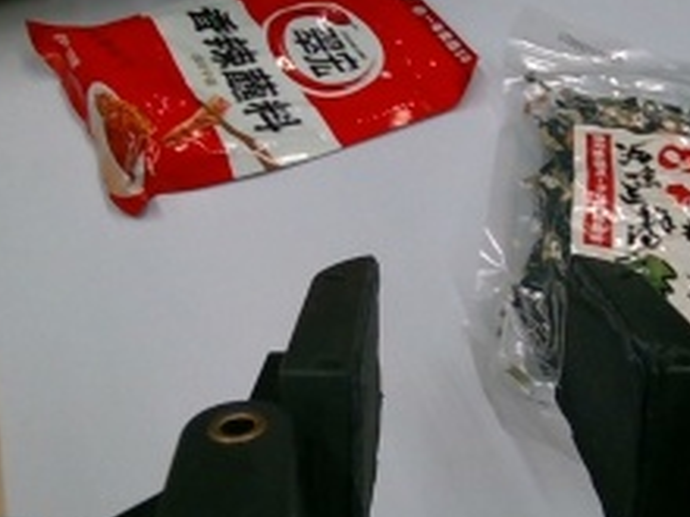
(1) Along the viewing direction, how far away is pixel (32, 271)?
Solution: 31.9 cm
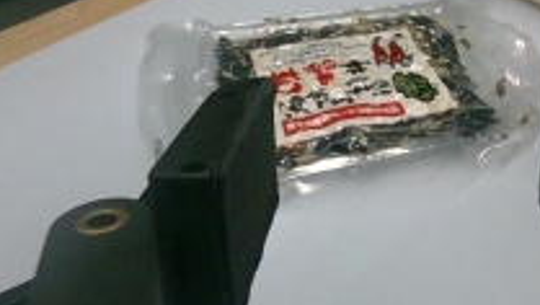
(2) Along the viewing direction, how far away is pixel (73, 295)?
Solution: 6.7 cm
